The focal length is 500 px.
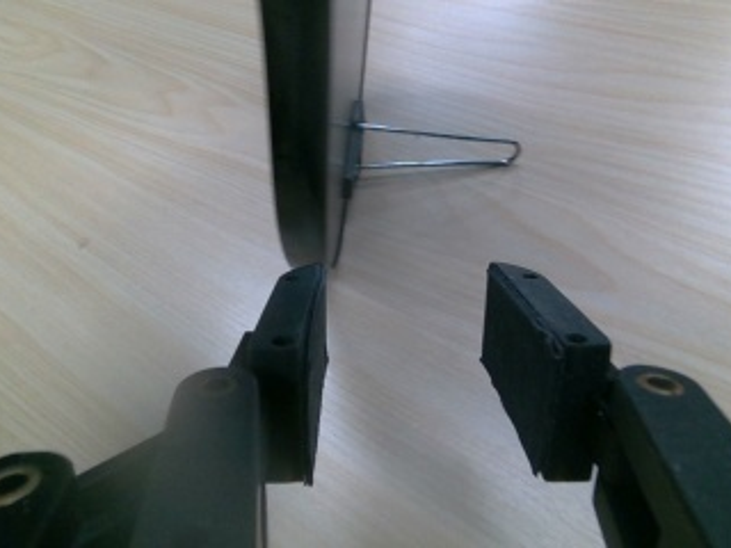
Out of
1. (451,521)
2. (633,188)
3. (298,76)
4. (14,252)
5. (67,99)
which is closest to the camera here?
(298,76)

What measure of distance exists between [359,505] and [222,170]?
0.17 meters

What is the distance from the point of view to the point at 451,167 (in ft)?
0.74

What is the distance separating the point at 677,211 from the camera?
0.643 ft

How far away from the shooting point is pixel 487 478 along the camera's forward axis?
0.15 meters

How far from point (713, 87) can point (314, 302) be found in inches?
9.75

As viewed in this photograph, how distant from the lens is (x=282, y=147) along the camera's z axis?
0.326ft

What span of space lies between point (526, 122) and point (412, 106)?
5.7 centimetres

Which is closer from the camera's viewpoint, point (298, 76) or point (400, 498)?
point (298, 76)

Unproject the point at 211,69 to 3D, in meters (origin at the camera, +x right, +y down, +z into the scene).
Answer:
(-0.093, -0.123, 0.297)

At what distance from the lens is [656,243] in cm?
18.8

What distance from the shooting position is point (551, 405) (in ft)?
0.24

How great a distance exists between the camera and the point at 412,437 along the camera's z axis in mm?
155

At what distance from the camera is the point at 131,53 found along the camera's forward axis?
0.32 metres

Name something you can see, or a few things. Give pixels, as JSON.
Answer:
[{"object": "wire stand", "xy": [439, 156]}]

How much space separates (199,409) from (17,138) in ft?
0.97

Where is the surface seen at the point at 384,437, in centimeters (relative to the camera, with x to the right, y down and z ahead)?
(0.6, 5.1, 15.6)

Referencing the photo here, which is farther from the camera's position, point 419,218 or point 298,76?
point 419,218
